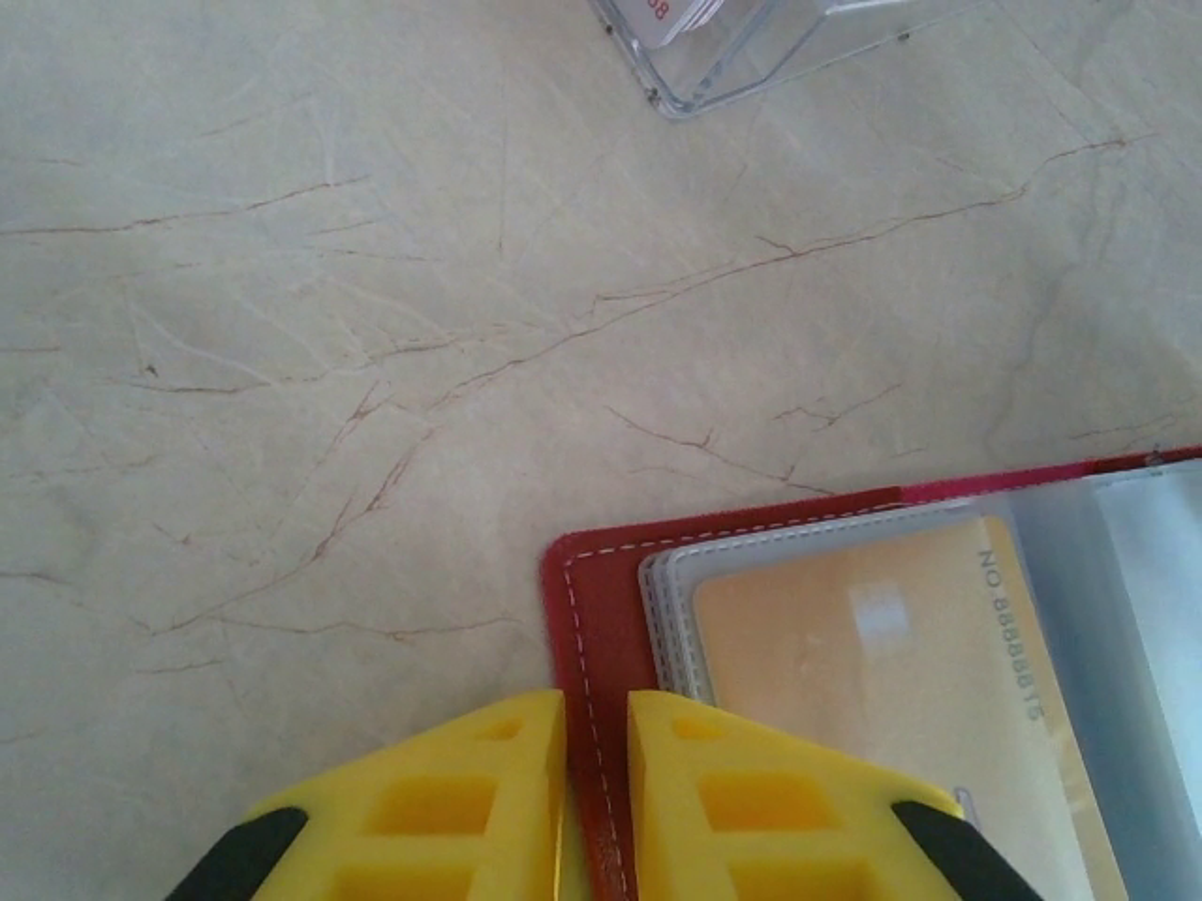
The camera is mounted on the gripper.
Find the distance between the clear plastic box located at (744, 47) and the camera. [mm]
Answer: 132 mm
